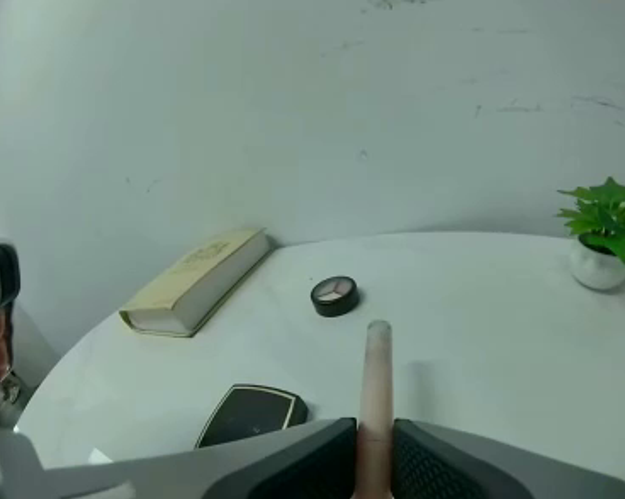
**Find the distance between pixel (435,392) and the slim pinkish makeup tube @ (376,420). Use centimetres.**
7.1

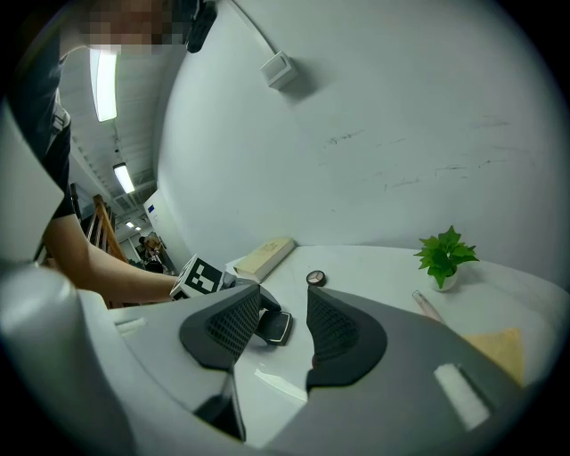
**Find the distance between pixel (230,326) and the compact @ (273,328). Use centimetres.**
21.5

